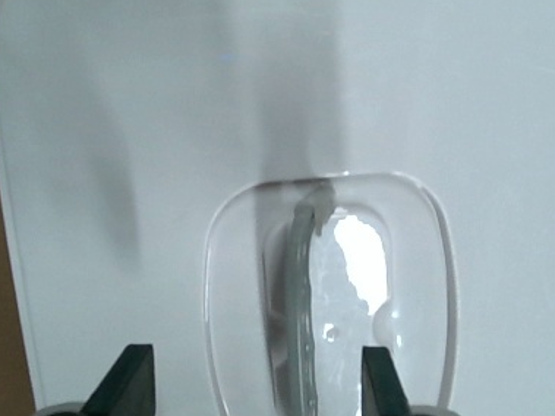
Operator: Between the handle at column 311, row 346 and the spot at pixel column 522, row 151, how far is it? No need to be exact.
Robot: ~108 mm.
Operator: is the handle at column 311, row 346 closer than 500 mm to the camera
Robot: Yes.
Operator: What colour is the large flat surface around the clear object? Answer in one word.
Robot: White
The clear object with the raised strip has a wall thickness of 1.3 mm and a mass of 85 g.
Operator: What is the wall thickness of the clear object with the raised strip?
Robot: 1.3 mm
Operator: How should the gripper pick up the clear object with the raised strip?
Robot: Grip the raised strip gently
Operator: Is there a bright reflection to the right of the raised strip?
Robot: Yes, there is
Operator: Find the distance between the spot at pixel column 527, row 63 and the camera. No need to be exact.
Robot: ~202 mm.
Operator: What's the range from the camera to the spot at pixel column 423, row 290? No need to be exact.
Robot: ~227 mm.
